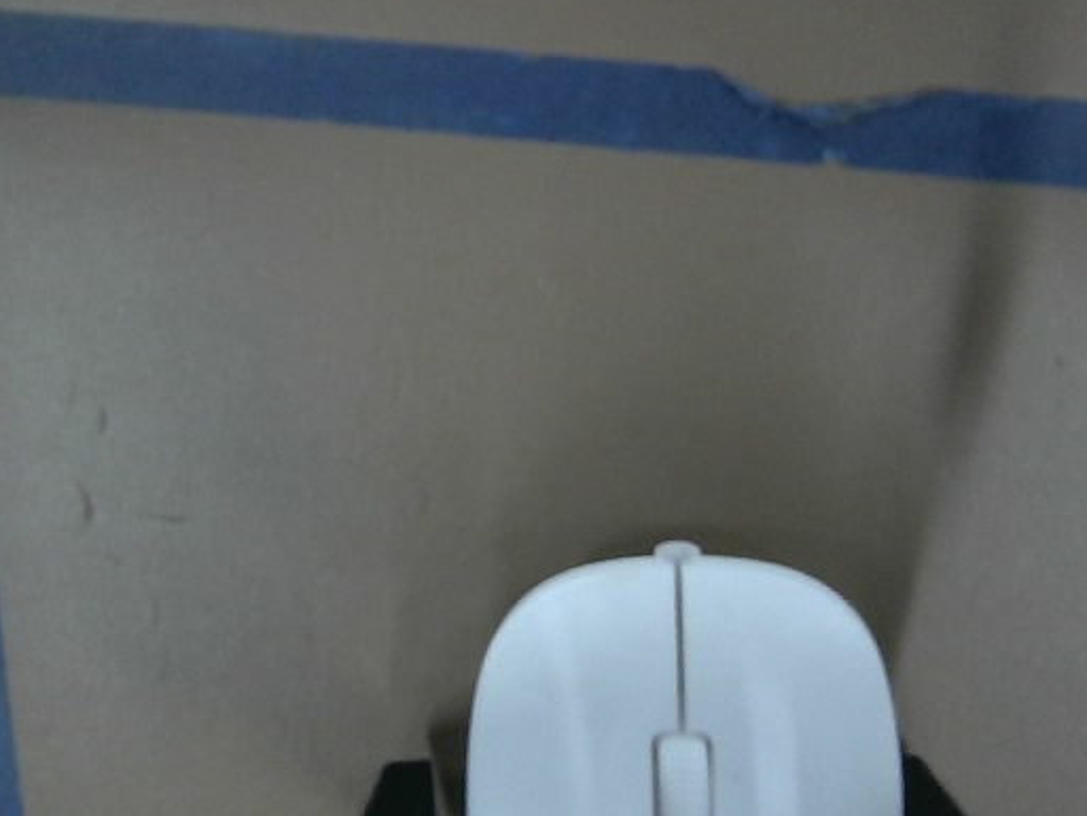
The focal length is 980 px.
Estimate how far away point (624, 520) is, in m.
0.14
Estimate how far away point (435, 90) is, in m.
0.12
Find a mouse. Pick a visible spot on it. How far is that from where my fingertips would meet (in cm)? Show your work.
Where the fingertips would meet: at (651, 809), depth ~ 16.0 cm
Mouse: at (687, 753), depth ~ 12.2 cm
Ahead = object depth - fingertip depth = 12.2 - 16.0 = -3.8 cm
Right of the fingertips ~ 0.2 cm
Down from the fingertips ~ -2.1 cm
Distance = sqrt(ahead**2 + right**2 + down**2) = sqrt((-3.8)**2 + 0.2**2 + (-2.1)**2) = 4.3 cm
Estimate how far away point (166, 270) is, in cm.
12.8
